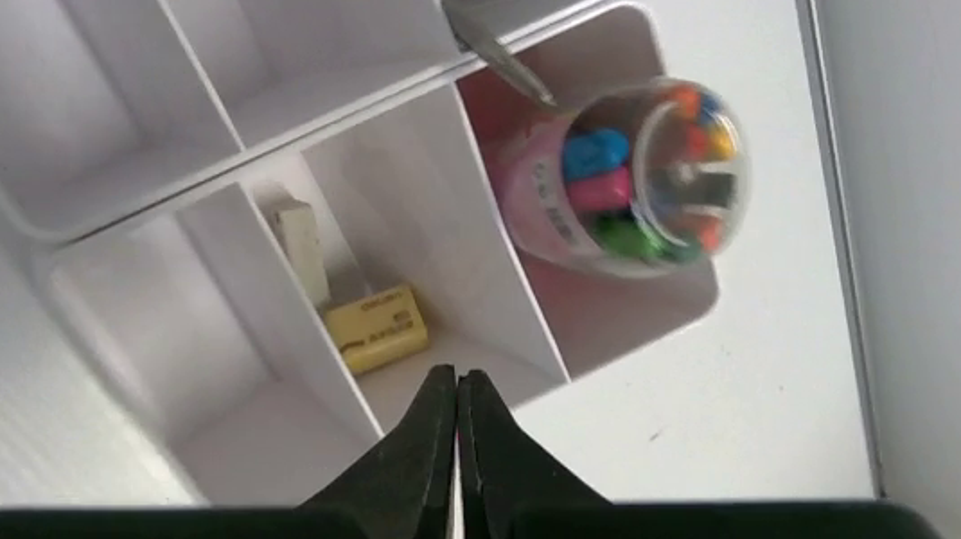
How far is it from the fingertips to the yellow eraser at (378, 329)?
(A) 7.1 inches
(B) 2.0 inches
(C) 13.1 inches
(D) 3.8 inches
D

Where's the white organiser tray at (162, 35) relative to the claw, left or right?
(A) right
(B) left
B

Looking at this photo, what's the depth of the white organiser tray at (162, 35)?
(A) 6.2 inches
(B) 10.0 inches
A

